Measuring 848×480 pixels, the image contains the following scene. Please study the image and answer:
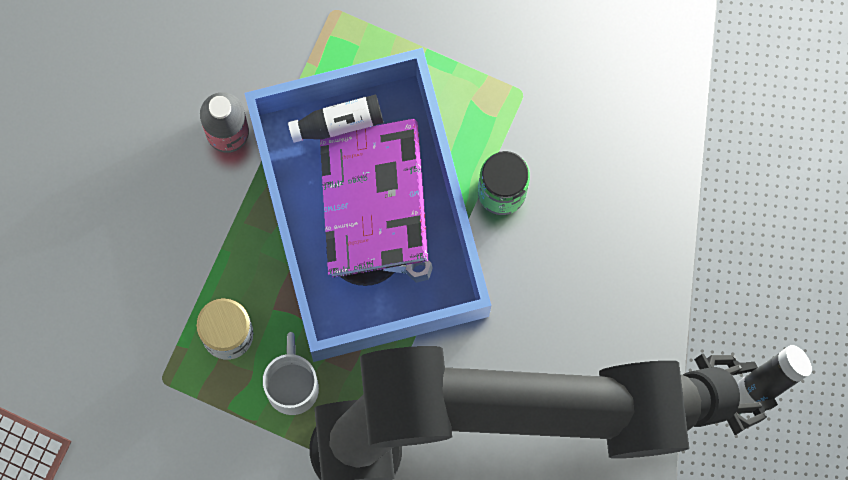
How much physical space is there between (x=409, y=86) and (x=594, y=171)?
295 mm

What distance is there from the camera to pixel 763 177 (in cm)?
515.5

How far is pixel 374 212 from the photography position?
4.16 metres

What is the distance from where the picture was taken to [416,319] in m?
4.13

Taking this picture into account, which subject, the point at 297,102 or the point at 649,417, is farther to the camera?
the point at 297,102

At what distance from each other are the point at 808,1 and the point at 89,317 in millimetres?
1592

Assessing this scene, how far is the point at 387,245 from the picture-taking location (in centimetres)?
414.2

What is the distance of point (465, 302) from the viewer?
4249 millimetres

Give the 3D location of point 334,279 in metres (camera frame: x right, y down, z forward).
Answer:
(-0.129, 0.057, 4.253)

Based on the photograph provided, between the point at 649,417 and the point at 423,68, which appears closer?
the point at 649,417

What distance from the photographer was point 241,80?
4.30 metres

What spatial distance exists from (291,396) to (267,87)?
44.2cm

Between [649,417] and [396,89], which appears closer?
[649,417]

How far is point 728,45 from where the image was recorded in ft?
17.03

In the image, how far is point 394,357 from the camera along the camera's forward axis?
11.525 feet

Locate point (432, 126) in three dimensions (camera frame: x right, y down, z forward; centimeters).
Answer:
(1.2, -16.2, 422.4)

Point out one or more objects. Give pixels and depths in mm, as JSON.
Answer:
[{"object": "book", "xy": [373, 199], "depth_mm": 4170}, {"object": "jar", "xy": [503, 183], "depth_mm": 4133}]

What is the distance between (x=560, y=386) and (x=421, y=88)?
30.97 inches
